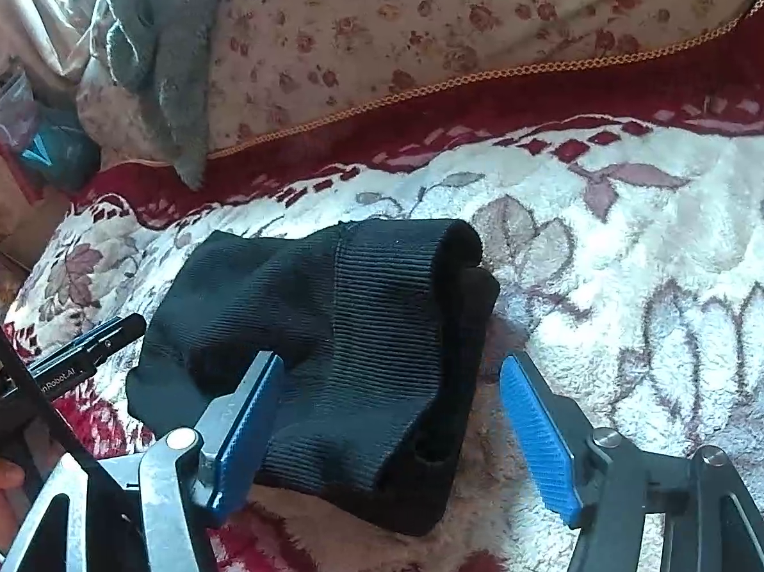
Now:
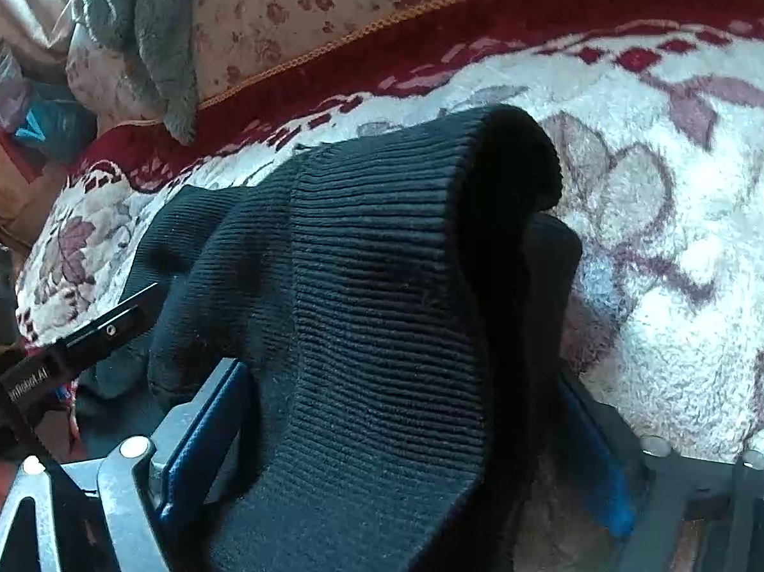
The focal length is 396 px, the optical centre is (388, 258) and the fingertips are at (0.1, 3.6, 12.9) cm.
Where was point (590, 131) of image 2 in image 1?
[524, 209]
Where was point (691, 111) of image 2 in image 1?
[600, 193]
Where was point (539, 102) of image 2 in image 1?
[491, 187]
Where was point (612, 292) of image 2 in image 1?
[525, 315]
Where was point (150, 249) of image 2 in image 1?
[190, 281]
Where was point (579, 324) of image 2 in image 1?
[502, 334]
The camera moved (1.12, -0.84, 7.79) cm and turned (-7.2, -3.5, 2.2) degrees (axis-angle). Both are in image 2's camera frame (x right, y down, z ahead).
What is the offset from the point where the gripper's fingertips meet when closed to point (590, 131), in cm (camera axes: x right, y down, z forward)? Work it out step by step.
Same point in image 1: (524, 209)
Lens distortion: too large to triangulate
Depth by eye ≈ 14.9 cm
Right of the camera ≈ 8.8 cm
Down from the camera ≈ -5.5 cm
Offset = (right, down, depth) - fingertips = (8.8, -5.5, 14.9) - (0.1, 3.6, 12.9) = (8.7, -9.1, 2.0) cm
If I closed now, would that point be between the fingertips? no
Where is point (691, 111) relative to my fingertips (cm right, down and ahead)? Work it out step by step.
Same point in image 1: (600, 193)
Lens distortion: too large to triangulate
Depth by eye ≈ 12.5 cm
Right of the camera ≈ 13.2 cm
Down from the camera ≈ -6.4 cm
Offset = (right, down, depth) - fingertips = (13.2, -6.4, 12.5) - (0.1, 3.6, 12.9) = (13.1, -10.0, -0.4) cm
If I closed now, would that point be between the fingertips? no
